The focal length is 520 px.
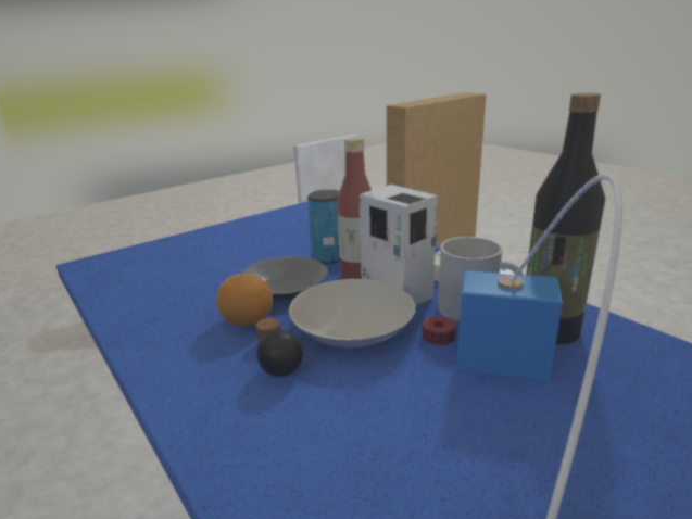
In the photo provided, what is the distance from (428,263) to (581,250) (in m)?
0.215

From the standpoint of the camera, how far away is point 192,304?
0.822m

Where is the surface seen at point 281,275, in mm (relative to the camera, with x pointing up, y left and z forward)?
(-27, 112, 901)

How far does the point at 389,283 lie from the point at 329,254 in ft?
0.624

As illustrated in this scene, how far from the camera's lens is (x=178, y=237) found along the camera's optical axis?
111.0 cm

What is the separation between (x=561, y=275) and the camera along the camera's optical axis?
645mm

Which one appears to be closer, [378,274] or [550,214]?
[550,214]

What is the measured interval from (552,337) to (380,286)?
26.6cm

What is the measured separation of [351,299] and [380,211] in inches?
5.51

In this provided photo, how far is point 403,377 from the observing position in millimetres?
629

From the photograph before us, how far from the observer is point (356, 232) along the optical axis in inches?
32.67

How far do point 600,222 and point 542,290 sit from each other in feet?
0.385

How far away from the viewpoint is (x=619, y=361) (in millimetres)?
647

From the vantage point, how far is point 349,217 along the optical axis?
0.822 metres

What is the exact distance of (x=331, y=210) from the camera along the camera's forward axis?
90.6 cm

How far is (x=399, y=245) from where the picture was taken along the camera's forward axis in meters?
0.739

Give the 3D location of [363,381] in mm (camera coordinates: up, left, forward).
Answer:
(-147, -21, 623)

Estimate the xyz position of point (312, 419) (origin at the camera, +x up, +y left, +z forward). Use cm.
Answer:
(-17.5, 3.7, 56.3)

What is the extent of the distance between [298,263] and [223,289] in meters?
0.212
